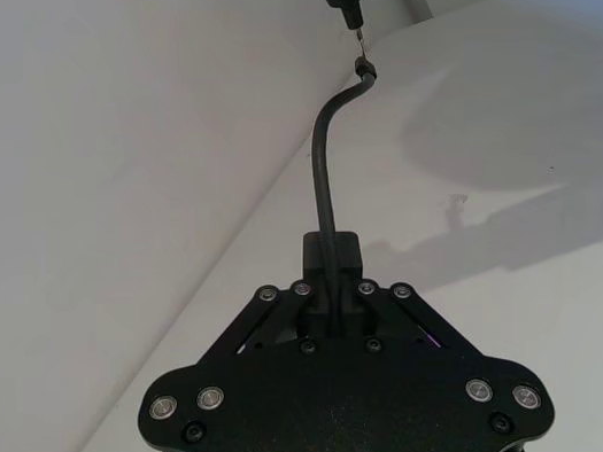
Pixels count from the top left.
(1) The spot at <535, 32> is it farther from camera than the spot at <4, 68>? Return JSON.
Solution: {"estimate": true}
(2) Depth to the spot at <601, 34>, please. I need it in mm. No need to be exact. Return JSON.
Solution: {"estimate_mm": 549}
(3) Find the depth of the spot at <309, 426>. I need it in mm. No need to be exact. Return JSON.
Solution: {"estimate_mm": 105}
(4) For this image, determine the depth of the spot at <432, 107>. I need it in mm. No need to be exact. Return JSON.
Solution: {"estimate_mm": 625}
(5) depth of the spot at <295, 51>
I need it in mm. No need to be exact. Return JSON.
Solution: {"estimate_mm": 778}
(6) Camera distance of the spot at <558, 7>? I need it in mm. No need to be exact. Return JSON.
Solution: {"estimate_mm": 662}
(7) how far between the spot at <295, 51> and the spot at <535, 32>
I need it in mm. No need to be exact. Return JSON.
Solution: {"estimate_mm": 380}
